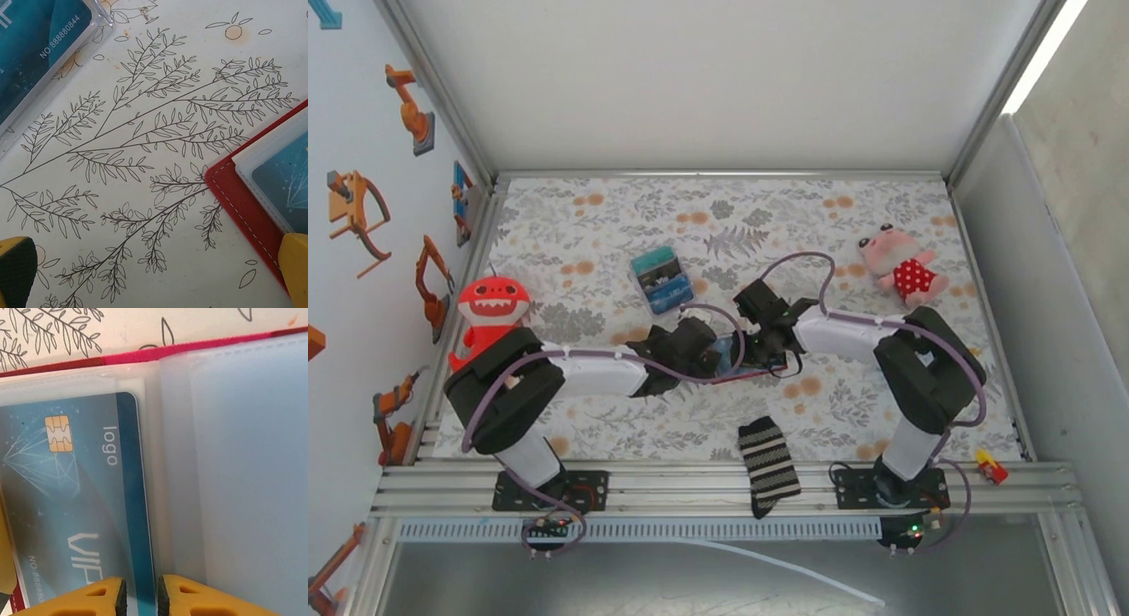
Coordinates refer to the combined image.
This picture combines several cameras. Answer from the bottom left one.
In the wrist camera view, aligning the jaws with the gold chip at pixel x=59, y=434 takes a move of 2.6 cm to the left and 4.6 cm up.
